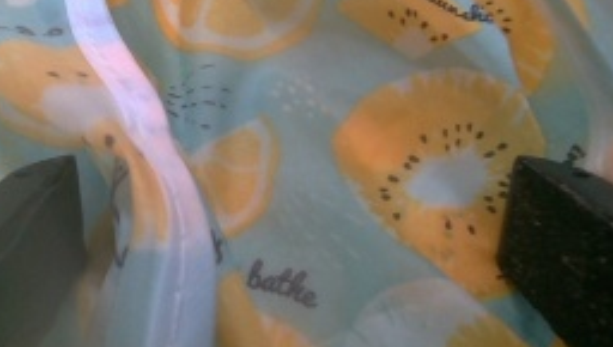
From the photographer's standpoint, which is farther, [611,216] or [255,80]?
[255,80]

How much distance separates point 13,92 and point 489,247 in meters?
0.107

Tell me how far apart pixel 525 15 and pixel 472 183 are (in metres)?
0.041

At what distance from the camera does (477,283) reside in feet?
0.361

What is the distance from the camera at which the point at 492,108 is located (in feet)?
0.403

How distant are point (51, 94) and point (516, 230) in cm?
9.6

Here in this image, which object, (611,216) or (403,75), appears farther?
(403,75)

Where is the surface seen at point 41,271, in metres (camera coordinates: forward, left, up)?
(0.082, 0.044, -0.016)

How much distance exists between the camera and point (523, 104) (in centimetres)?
12.2

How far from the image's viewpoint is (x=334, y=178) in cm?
11.7

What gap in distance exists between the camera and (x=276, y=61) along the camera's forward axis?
130 millimetres

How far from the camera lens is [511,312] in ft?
0.344

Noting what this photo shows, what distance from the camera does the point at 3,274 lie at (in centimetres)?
7.0

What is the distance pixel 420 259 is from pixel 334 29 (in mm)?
62

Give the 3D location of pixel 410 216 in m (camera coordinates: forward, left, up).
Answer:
(0.117, -0.022, -0.009)

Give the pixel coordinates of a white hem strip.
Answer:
(152,130)

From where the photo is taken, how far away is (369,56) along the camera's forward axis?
0.440 ft
